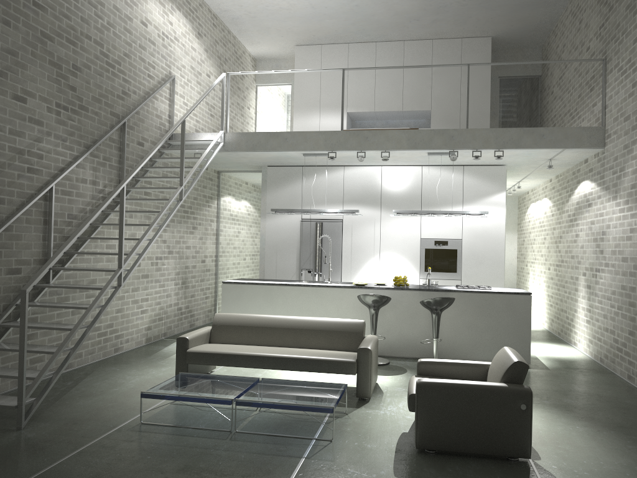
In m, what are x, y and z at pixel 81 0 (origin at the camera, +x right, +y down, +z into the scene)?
(-2.82, -2.84, 6.57)

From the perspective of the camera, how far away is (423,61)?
38.5 feet

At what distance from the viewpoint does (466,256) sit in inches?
371

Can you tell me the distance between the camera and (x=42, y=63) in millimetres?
5920

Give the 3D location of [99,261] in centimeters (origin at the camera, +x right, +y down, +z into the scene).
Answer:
(-279, 28, 703)

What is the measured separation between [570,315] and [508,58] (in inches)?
237

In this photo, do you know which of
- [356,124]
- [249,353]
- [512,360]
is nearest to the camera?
[512,360]

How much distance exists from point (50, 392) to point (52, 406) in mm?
521

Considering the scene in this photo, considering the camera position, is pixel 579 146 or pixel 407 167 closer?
pixel 579 146

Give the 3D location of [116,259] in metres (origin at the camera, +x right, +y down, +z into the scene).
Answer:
(-2.72, 0.27, 7.41)

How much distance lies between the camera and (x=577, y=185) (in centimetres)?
900

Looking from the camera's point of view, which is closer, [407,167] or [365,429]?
[365,429]

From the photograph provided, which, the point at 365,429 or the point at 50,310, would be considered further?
the point at 50,310

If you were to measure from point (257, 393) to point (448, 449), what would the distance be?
5.39 feet

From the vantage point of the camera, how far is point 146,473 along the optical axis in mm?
3653

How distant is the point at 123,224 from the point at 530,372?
524cm

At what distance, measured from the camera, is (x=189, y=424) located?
4.66 meters

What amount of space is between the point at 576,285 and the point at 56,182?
776 cm

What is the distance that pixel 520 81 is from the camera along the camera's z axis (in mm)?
12191

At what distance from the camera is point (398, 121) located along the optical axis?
1261 cm

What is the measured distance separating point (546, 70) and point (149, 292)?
909 centimetres

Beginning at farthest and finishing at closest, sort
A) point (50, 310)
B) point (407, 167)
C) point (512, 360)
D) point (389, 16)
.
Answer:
point (389, 16) → point (407, 167) → point (50, 310) → point (512, 360)

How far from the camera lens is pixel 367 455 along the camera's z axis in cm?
407
